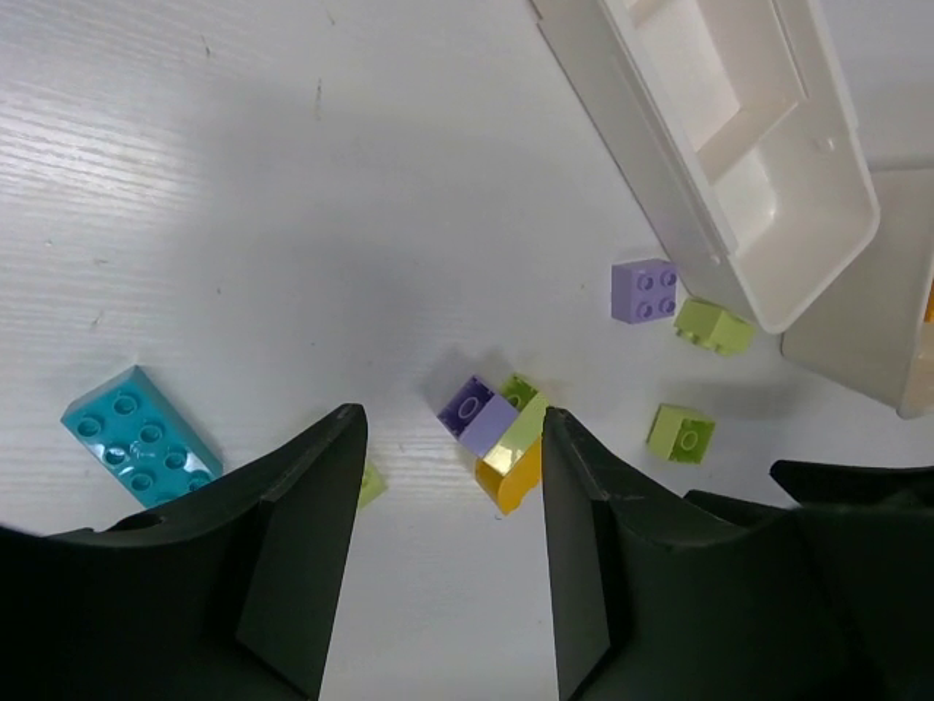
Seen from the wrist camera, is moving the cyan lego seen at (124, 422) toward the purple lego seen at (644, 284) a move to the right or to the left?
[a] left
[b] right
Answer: b
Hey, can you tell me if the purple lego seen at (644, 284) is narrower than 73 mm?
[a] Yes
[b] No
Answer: a
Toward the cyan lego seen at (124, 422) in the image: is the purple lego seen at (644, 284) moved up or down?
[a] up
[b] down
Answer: b
